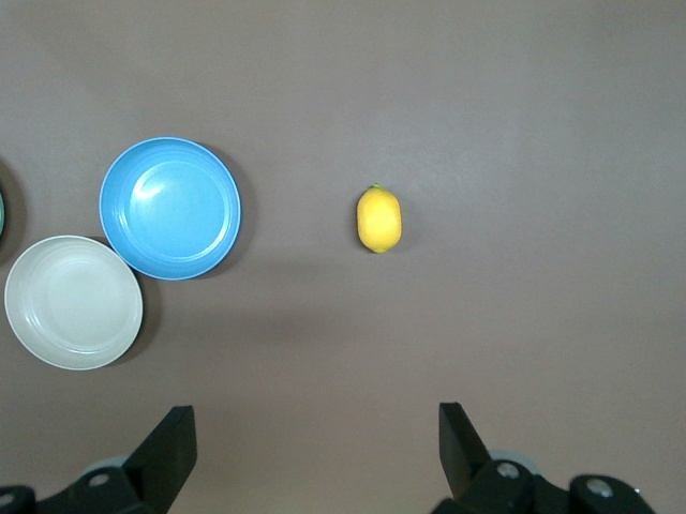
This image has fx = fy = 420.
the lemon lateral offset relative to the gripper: Right: 5.8 cm.
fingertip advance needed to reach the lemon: 37.9 cm.
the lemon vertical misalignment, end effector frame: Up: 6.3 cm.
